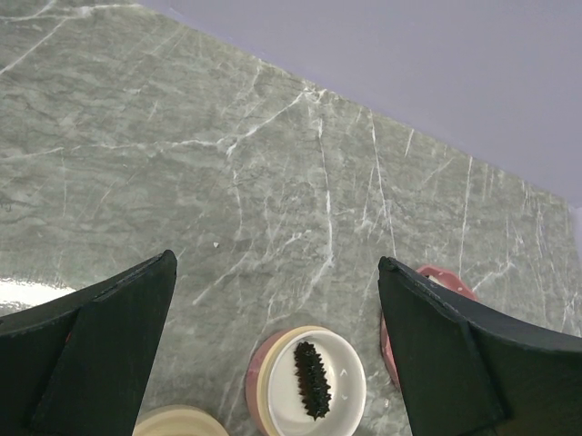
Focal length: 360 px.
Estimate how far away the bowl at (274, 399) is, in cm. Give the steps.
True size ≈ 11.9 cm
Edges: (246, 381), (365, 381)
Apparent size = 365 - 246 = 119 px
Distance = focal length * true size / apparent size = 360 * 11.9 / 119 = 36.0 cm
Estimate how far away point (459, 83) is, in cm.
51.6
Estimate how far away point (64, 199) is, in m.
0.33
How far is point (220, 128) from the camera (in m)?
0.43
